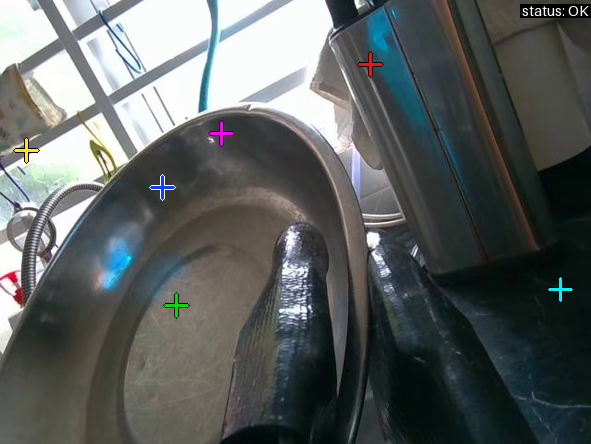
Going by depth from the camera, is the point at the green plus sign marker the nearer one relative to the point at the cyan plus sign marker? yes
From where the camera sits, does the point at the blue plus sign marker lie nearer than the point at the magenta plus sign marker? no
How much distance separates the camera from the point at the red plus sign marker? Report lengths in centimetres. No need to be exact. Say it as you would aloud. thirty centimetres
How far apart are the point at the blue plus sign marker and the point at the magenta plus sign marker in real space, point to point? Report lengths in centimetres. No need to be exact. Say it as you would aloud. five centimetres
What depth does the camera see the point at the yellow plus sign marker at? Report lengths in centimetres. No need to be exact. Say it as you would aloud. sixty-two centimetres
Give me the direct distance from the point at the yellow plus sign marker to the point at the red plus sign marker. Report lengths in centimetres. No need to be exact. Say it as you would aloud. sixty-one centimetres
